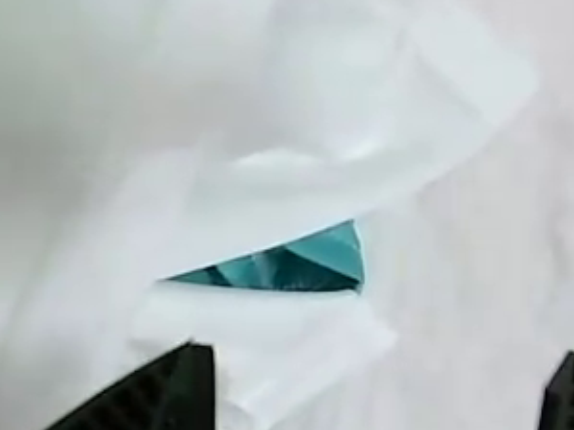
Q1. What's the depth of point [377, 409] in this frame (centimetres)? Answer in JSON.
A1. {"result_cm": 23.6}

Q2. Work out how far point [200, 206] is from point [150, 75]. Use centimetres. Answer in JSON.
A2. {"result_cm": 2.7}

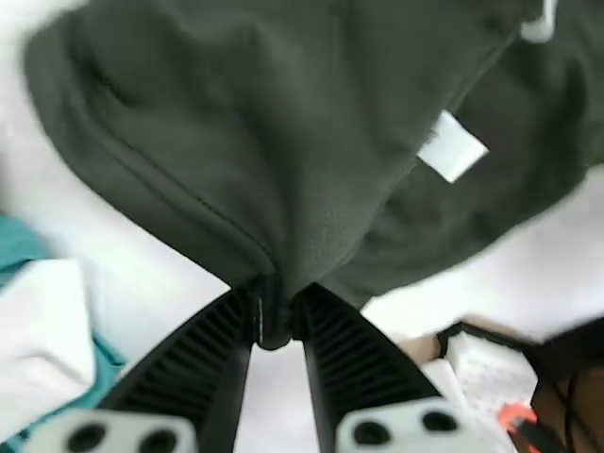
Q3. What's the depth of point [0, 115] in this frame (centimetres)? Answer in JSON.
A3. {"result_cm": 16.7}

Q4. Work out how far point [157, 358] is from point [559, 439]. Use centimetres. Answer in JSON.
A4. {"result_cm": 27.6}

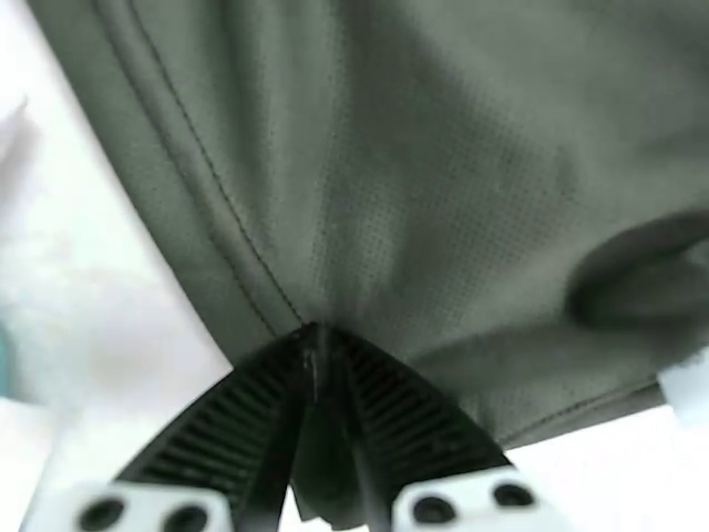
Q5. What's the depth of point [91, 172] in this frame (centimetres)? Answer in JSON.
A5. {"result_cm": 11.0}

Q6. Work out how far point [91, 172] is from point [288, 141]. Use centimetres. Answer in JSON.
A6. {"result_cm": 4.5}

